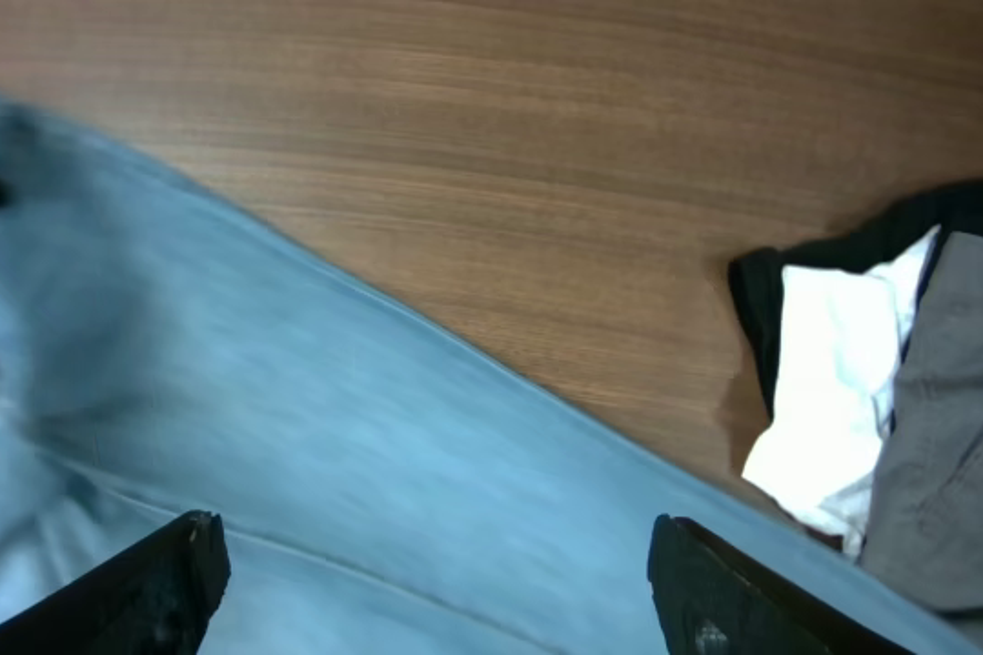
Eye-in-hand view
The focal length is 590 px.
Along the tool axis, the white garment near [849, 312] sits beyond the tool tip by 28 cm.
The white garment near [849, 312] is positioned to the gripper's right.
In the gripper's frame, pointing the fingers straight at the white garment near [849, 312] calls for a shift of 27 cm to the right and 8 cm down.
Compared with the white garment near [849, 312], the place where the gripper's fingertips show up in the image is lower.
